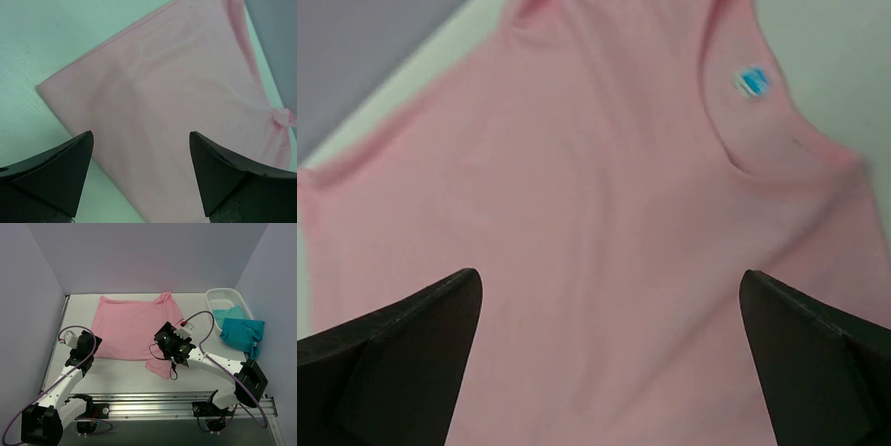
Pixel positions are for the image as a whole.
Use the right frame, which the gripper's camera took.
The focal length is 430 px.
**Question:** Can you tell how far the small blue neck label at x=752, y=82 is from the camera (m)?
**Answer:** 0.311 m

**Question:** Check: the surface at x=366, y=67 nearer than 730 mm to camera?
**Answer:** yep

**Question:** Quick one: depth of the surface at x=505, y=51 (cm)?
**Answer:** 46.2 cm

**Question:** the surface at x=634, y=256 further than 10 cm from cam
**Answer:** yep

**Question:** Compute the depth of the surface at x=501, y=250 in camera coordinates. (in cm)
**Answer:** 39.9 cm

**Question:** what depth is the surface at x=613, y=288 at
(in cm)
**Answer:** 33.2 cm

